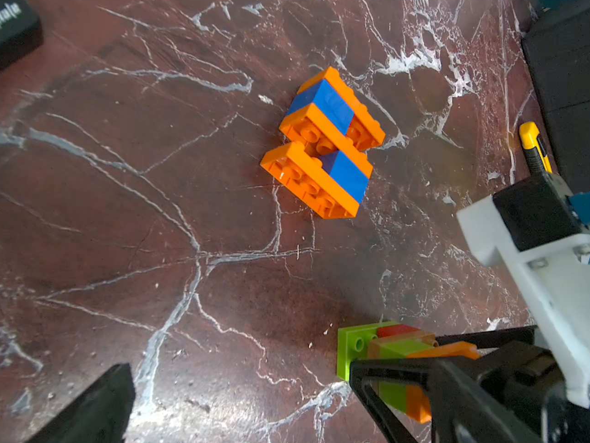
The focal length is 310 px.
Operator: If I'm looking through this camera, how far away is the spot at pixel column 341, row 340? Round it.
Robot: 23cm
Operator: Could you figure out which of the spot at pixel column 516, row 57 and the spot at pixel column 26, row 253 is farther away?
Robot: The spot at pixel column 516, row 57
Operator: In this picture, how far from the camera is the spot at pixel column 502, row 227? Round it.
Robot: 16cm
